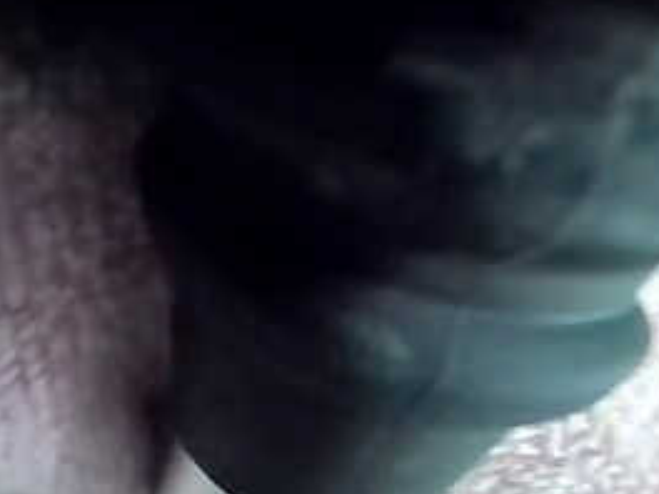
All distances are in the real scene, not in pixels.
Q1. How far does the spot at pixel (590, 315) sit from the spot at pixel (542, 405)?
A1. I'd say 1.0 centimeters.

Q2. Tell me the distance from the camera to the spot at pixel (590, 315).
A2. Somewhere near 7.1 centimeters.

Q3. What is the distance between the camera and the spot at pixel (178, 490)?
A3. Its depth is about 7.4 centimeters.

